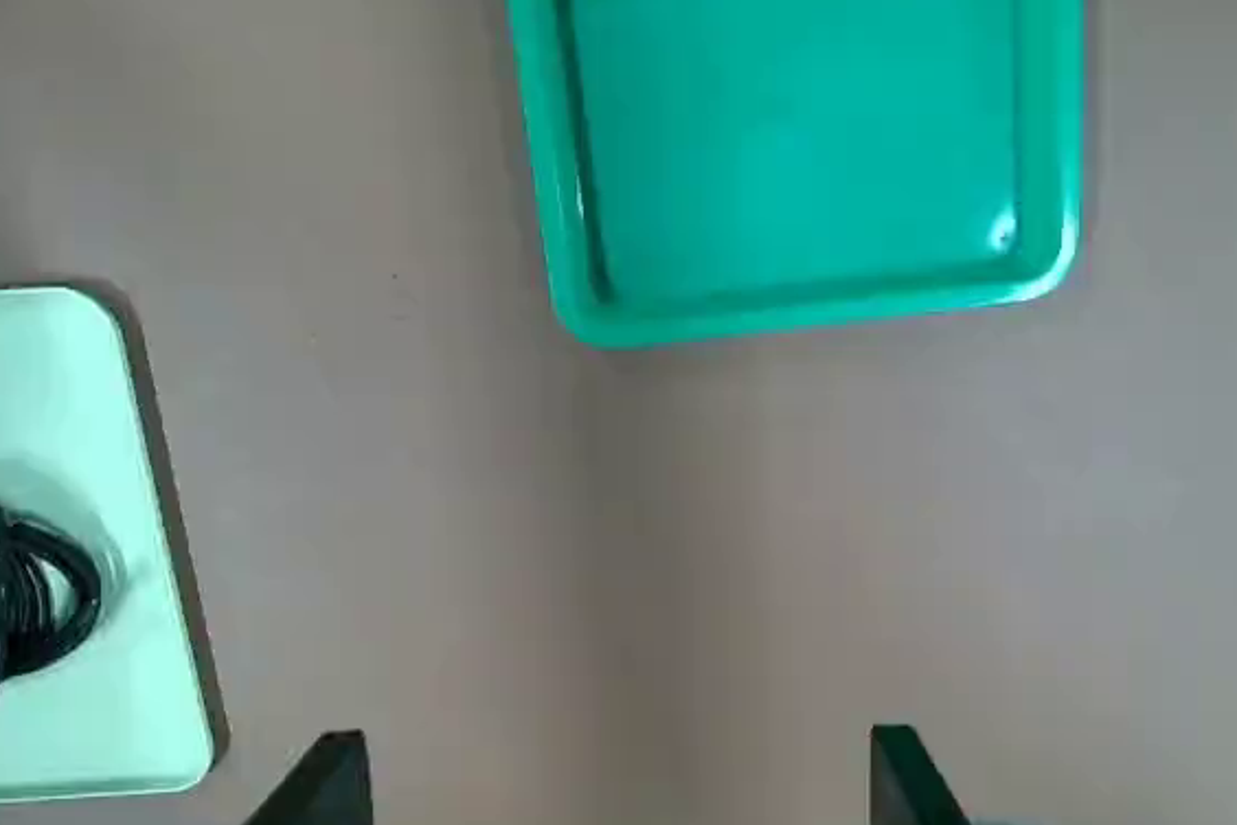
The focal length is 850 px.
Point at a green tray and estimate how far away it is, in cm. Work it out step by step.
Position in the image: (806, 110)
Endpoints: (527, 125), (1080, 125)
Apparent size = 1080 - 527 = 553 px
Physical size ~ 33.7 cm
Depth = focal length * physical size / apparent size = 850 * 33.7 / 553 = 51.8 cm
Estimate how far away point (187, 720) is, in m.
0.626
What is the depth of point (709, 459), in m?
0.586
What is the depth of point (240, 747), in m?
0.635
